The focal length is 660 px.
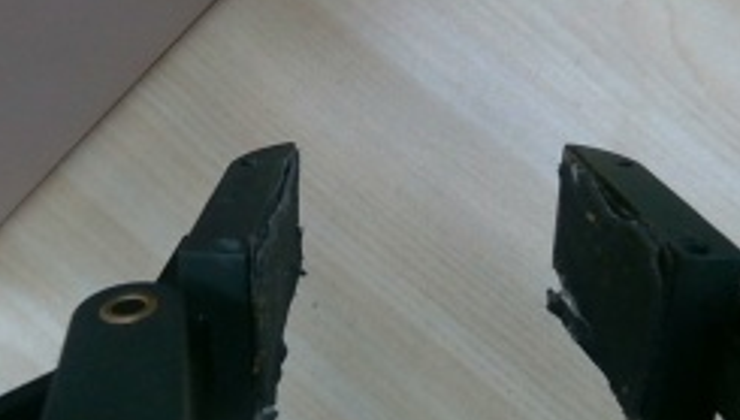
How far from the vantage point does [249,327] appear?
0.077m

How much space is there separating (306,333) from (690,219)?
0.110 metres

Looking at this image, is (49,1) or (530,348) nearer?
(49,1)

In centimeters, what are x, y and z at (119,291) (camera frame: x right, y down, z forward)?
(-2.8, 0.9, 7.3)

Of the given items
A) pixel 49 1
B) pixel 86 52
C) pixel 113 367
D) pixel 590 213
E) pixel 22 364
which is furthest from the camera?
pixel 22 364

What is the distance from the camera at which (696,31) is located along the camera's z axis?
18.3 cm

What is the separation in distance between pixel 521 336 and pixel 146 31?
122mm

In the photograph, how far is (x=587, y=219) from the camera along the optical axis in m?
0.092

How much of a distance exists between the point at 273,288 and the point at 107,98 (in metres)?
0.105

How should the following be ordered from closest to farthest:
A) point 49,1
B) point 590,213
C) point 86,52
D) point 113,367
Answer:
point 113,367 → point 590,213 → point 49,1 → point 86,52

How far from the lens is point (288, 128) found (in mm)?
177

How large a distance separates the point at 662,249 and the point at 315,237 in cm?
11.0

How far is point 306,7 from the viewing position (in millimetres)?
183

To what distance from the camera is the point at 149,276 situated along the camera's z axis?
171 mm

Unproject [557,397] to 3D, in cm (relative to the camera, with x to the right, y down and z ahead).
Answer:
(4.7, 4.7, 16.8)

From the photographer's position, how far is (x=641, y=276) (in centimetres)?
7.8

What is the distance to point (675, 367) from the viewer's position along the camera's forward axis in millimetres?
76

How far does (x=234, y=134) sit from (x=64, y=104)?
43 millimetres

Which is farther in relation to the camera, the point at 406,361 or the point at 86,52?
the point at 406,361

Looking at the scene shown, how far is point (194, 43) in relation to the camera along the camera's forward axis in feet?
0.591

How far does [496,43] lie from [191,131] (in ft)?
0.289

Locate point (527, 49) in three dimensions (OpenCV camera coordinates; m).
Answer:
(0.044, -0.045, 0.182)

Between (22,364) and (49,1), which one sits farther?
(22,364)
